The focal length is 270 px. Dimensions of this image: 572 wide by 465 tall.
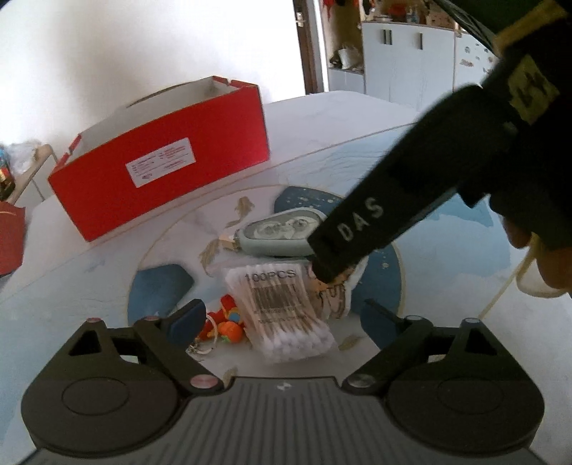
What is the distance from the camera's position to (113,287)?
0.750 ft

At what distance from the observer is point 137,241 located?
0.905 ft

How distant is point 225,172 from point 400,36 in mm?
2267

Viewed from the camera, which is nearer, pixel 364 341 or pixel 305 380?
pixel 305 380

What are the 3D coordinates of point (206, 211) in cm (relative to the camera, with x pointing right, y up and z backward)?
(-8.6, 3.0, -29.4)

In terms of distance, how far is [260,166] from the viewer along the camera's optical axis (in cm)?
35.2

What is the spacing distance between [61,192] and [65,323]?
0.490 ft

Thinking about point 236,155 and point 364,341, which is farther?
point 236,155

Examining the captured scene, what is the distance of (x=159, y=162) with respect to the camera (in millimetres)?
283

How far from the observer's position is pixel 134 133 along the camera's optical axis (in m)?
0.244

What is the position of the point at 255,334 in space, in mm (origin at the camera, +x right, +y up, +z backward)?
(-16, -56, -148)

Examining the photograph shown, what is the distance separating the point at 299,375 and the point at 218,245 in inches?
5.72

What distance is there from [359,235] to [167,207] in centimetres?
28.7

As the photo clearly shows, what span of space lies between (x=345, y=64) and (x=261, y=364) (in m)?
3.065

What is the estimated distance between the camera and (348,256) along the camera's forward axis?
0.092 metres

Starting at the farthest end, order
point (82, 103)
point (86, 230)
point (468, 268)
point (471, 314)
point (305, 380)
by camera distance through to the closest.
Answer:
point (82, 103), point (86, 230), point (468, 268), point (471, 314), point (305, 380)

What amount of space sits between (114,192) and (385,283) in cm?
30.7

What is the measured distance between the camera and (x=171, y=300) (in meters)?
0.211

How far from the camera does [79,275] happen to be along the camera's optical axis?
24.8cm

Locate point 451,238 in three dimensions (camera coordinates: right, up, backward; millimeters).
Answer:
(158, 0, -215)

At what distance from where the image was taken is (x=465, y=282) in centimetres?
18.0

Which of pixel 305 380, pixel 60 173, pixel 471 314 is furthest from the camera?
pixel 60 173

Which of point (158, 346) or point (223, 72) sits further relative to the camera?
point (223, 72)
